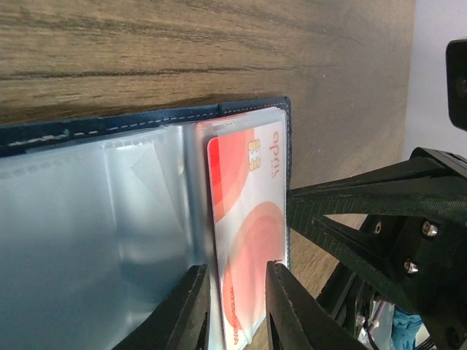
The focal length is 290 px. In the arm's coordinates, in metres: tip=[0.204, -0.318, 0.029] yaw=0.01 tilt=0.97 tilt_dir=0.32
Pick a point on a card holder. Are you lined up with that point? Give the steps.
Card holder: at (107, 213)
Spot straight below the gripper: (216, 273)
Error right in the picture ~ -0.034 m
Error up in the picture ~ 0.029 m
Picture right, in the arm's axes = (cos(yaw), sin(yaw)) = (cos(0.01), sin(0.01)) = (1.000, 0.010)
Picture up, in the arm's axes = (-sin(yaw), cos(yaw)) = (-0.010, 1.000)
Move = error right * picture right + error up * picture up = -0.034 * (1.000, 0.010) + 0.029 * (-0.010, 1.000) = (-0.034, 0.029) m
New position = tip + move = (0.204, -0.318) + (-0.034, 0.029) = (0.170, -0.289) m
Distance to move = sqrt((-0.034)**2 + 0.029**2) = 0.045 m
Lined up (within 0.02 m)? 0.045 >= 0.02, so no
